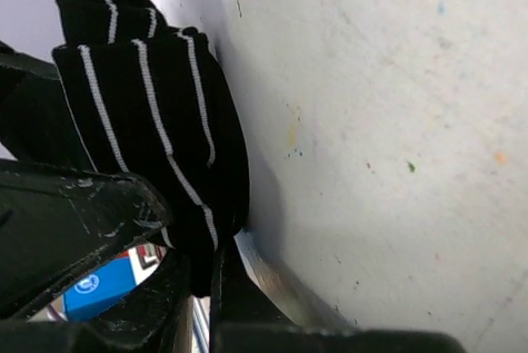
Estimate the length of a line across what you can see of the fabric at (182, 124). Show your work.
Physical size: about 4.1 cm
Opposite edges: (88, 158), (234, 107)
Size in the image = sqrt((234 - 88)^2 + (158 - 107)^2) = 155 px
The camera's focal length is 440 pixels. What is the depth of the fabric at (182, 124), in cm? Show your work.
Depth = focal length * physical size / size in the image = 440 * 4.1 / 155 = 11.6 cm
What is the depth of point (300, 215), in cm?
9.1
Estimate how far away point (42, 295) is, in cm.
11.0
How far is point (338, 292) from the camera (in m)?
0.083
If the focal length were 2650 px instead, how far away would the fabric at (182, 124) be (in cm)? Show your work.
Depth = focal length * physical size / size in the image = 2650 * 4.1 / 155 = 70.1 cm
